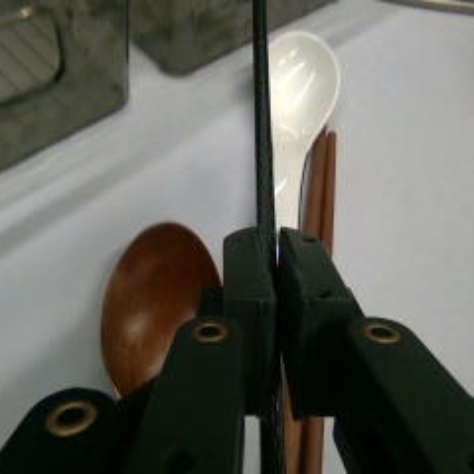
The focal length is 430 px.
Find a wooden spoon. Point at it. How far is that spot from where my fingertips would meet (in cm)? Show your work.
Where the fingertips would meet: at (270, 261), depth: about 11.2 cm
Wooden spoon: at (164, 267), depth: about 14.9 cm
Ahead = object depth - fingertip depth = 14.9 - 11.2 = 3.7 cm
Right of the fingertips: about -3.3 cm
Down from the fingertips: about 0.4 cm
Distance = sqrt(ahead^2 + right^2 + down^2) = sqrt(3.7^2 + (-3.3)^2 + 0.4^2) = 5.0 cm
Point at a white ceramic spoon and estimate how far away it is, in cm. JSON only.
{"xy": [303, 58], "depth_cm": 21.5}
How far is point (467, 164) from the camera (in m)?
0.228
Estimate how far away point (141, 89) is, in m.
0.209
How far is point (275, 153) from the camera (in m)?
0.188
